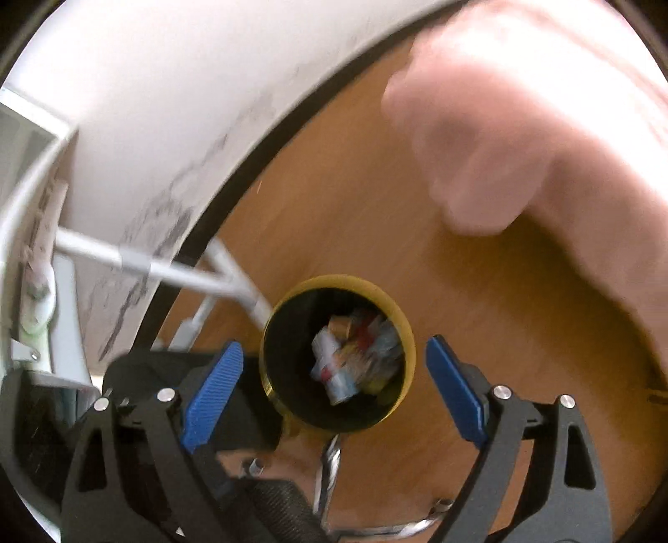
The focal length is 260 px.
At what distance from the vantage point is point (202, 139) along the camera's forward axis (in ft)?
2.006

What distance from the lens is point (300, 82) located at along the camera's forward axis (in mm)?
690

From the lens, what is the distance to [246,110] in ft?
2.107

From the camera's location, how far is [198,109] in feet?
1.734

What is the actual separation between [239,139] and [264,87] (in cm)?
19.6

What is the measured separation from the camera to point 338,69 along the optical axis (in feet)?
2.402

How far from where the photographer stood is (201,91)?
1.604 ft

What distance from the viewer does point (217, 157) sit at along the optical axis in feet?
2.291

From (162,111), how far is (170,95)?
47 millimetres

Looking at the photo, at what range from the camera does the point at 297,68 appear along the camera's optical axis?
0.634m

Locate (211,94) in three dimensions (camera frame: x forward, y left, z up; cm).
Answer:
(51.7, 35.7, 52.1)

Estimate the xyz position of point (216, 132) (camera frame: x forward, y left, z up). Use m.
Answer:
(0.628, 0.371, 0.450)

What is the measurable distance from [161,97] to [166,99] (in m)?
0.017

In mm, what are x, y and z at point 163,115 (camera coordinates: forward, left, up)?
(461, 464, 436)

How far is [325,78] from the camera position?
2.410 feet
